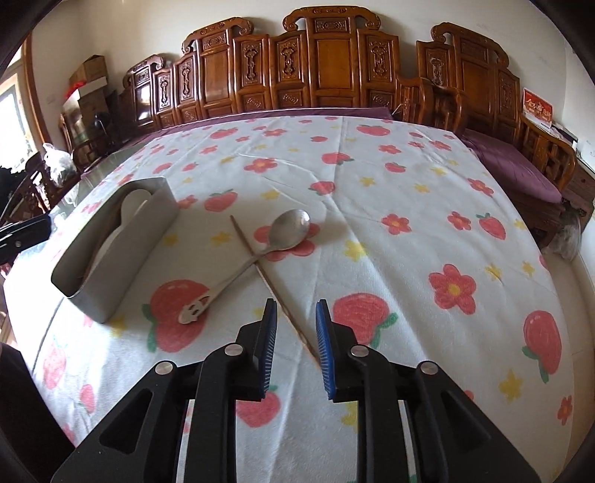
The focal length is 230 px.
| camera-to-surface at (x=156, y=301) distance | 0.199 m |
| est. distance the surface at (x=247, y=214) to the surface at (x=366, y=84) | 1.111 m |
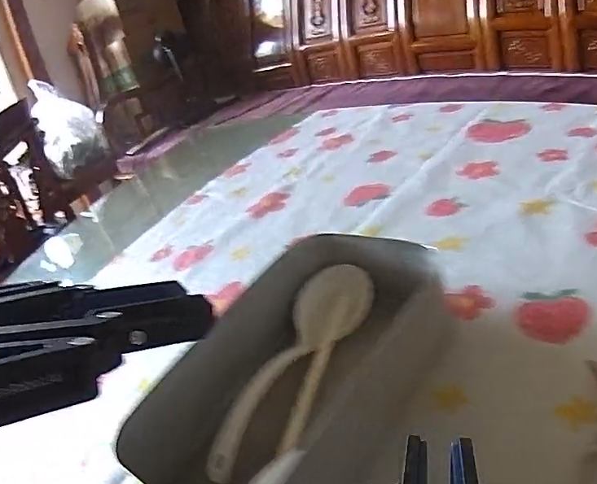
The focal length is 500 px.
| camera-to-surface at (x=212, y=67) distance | 2.046 m |
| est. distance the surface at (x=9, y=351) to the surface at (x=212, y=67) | 2.083 m |
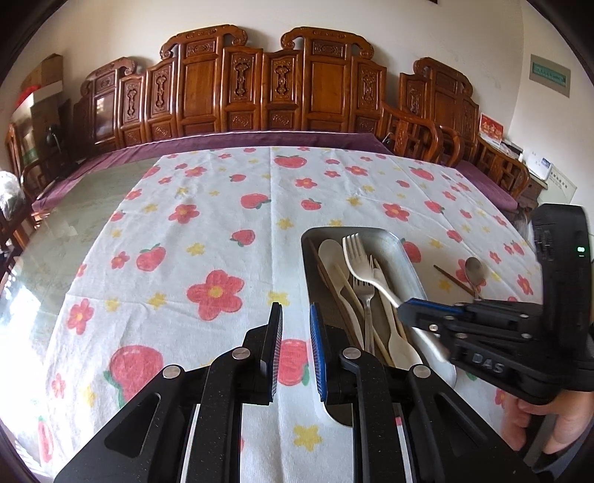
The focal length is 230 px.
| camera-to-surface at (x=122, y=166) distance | 0.527 m |
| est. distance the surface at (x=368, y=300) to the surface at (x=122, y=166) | 0.765 m |
